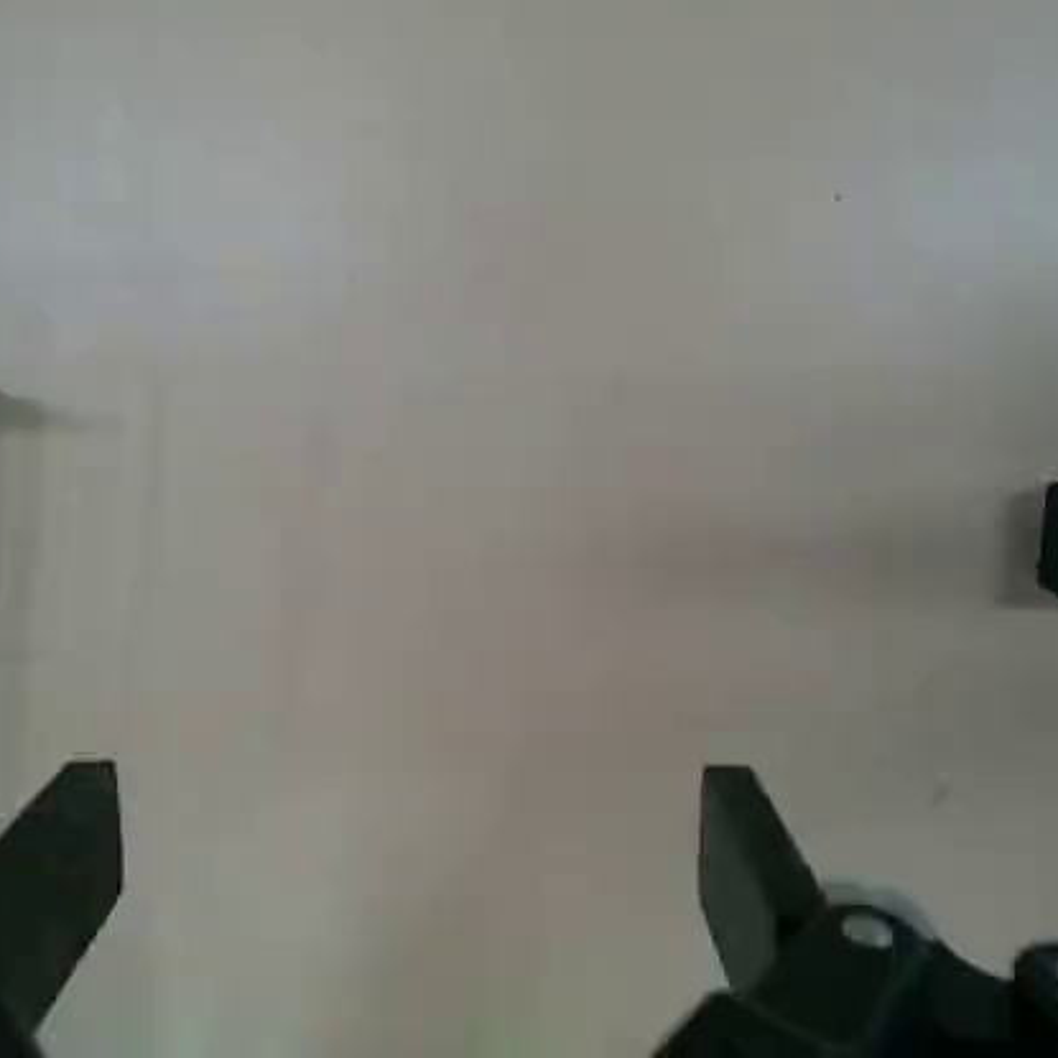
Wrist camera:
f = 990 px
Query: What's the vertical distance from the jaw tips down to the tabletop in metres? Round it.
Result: The tips are 0.47 meters up.
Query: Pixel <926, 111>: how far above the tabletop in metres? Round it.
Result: It's 0.00 meters up.
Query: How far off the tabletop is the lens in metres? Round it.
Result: The camera is at 0.62 meters.
